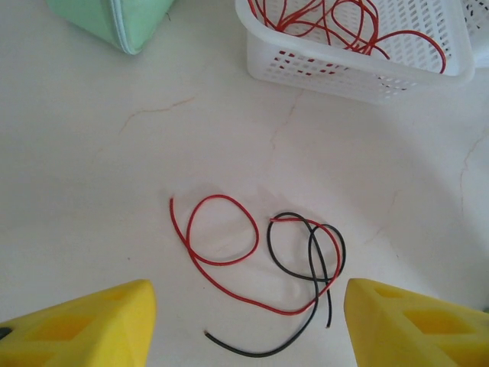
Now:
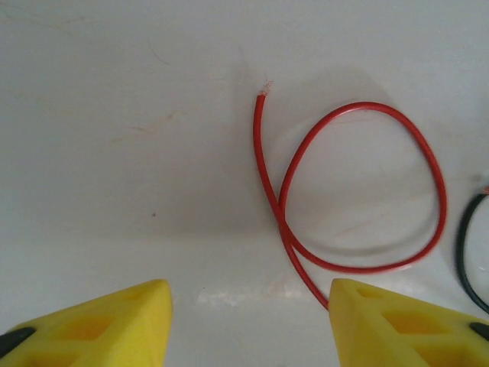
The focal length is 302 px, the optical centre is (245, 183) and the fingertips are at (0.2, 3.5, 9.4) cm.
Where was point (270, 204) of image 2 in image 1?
[182, 241]
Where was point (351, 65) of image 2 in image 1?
[206, 182]
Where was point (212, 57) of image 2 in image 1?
[149, 187]
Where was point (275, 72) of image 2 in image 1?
[176, 189]
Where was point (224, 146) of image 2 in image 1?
[158, 221]
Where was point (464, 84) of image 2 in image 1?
[251, 182]
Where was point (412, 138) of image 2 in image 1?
[237, 206]
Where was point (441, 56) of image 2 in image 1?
[240, 174]
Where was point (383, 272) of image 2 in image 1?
[238, 262]
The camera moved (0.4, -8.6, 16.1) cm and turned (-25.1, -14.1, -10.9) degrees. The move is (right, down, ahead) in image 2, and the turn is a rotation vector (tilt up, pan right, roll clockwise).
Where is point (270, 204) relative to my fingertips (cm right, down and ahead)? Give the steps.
Same point in image 1: (182, 241)
Lens distortion: small
With the camera's turn undone = (182, 241) rotated by (25.1, 14.1, 10.9) degrees = (261, 101)
Shift in y = 101 - 204 = -103 px
Pixels from centre = 101 - 183 = -82 px
Depth = (focal length × move down - pixels from centre × move ahead) / shift = (302 × (-8.6) - (-82) × 16.1) / (-103) = (-2597.2 - (-1320.2)) / (-103) = -1277 / (-103) = 12.4 cm
Right of the camera = (x - centre x) × depth / focal length = (270 - 245) × 12.4 / 302 = 1.0 cm
Down from the camera = (y - centre y) × depth / focal length = (204 - 183) × 12.4 / 302 = 0.9 cm
Offset = (right, down, depth) - fingertips = (1.0, 0.9, 12.4) - (0.2, 3.5, 9.4) = (0.8, -2.6, 3.0) cm
Between the fingers? no
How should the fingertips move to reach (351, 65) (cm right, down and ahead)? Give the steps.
Same point in image 1: (206, 182)
Lens distortion: small
With the camera's turn undone = (206, 182) rotated by (25.1, 14.1, 10.9) degrees = (296, 40)
Shift in x = 296 - 351 = -55 px
Pixels from centre = 296 - 245 = 51 px
Depth = (focal length × move right - pixels from centre × move ahead) / shift = (302 × 0.4 - 51 × 16.1) / (-55) = (120.8 - 821.1) / (-55) = -700.3 / (-55) = 12.7 cm
Right of the camera = (x - centre x) × depth / focal length = (351 - 245) × 12.7 / 302 = 4.5 cm
Down from the camera = (y - centre y) × depth / focal length = (65 - 183) × 12.7 / 302 = -5.0 cm
Offset = (right, down, depth) - fingertips = (4.5, -5.0, 12.7) - (0.2, 3.5, 9.4) = (4.3, -8.5, 3.3) cm
Between the fingers? no
